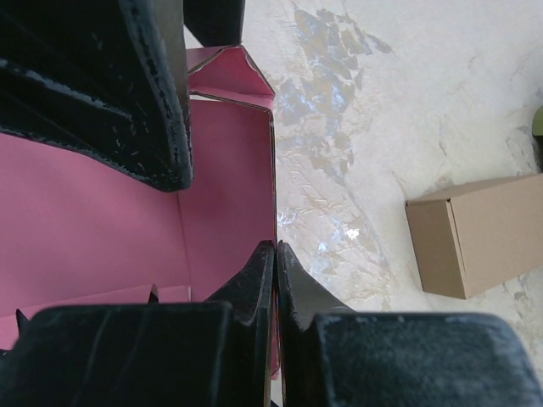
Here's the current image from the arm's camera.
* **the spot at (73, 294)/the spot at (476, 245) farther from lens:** The spot at (476, 245).
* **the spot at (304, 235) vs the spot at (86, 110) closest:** The spot at (86, 110).
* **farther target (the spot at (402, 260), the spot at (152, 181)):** The spot at (402, 260).
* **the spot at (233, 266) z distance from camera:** 18.1 cm.
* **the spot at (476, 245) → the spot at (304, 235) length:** 16.1 cm.
